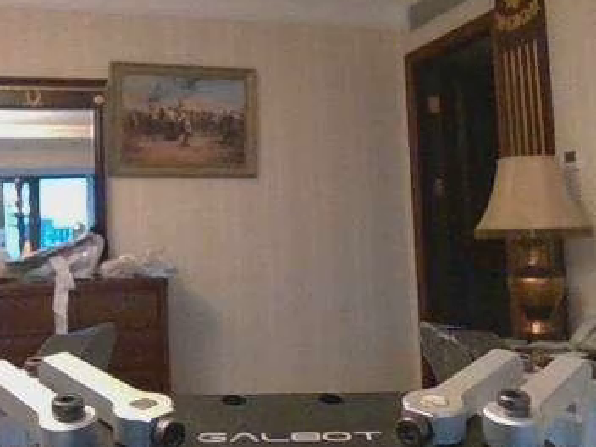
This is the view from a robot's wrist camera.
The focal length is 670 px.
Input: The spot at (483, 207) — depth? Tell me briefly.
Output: Somewhere near 12.3 feet.
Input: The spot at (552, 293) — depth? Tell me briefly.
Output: Somewhere near 8.9 feet.
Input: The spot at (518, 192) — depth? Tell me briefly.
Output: Somewhere near 8.9 feet.
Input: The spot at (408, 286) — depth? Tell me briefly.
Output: Somewhere near 13.3 feet.
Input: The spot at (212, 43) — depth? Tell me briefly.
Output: Somewhere near 12.0 feet.
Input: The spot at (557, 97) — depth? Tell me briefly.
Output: Somewhere near 9.6 feet.
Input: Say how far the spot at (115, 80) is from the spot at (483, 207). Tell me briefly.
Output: roughly 6.9 feet
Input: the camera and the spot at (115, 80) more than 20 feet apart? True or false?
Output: false
